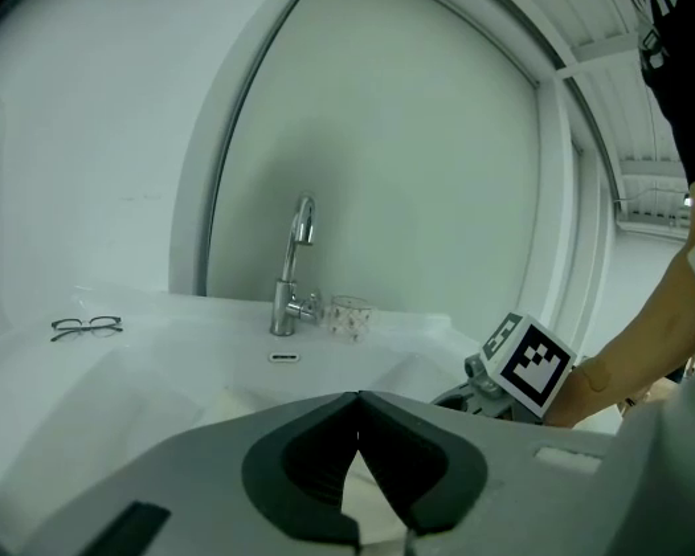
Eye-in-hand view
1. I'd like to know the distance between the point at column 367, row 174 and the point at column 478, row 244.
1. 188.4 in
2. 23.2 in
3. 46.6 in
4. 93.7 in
2.
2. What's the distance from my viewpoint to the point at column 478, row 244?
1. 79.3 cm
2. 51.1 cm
1.
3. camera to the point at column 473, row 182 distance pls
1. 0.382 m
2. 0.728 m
2.
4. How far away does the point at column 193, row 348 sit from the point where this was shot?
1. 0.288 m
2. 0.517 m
1.
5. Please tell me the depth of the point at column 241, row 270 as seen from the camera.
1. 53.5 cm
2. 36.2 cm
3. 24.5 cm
1.
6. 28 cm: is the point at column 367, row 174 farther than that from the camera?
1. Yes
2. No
1.
